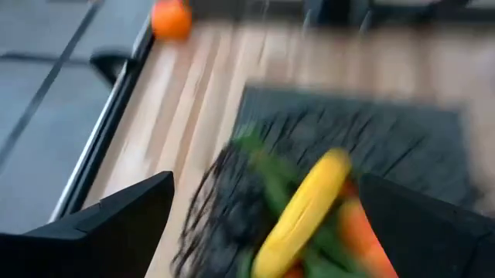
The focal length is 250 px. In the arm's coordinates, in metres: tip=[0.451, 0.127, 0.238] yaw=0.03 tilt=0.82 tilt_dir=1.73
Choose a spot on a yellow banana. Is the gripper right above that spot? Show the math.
Yellow banana: pixel (305, 204)
Going straight down, the gripper lands at: (281, 229)
Error right in the picture ≈ 0.026 m
Error up in the picture ≈ 0.024 m
Picture right, in the arm's axes = (cos(yaw), sin(yaw)) = (cos(0.03), sin(0.03)) = (1.000, 0.030)
Picture up, in the arm's axes = (-sin(yaw), cos(yaw)) = (-0.030, 1.000)
Move = error right * picture right + error up * picture up = 0.026 * (1.000, 0.030) + 0.024 * (-0.030, 1.000) = (0.025, 0.025) m
Goal = tip + move = (0.451, 0.127) + (0.025, 0.025) = (0.476, 0.152) m
Distance to move = sqrt(0.025^2 + 0.025^2) = 0.035 m
Lined up (within 0.02 m)? 0.035 >= 0.02, so no
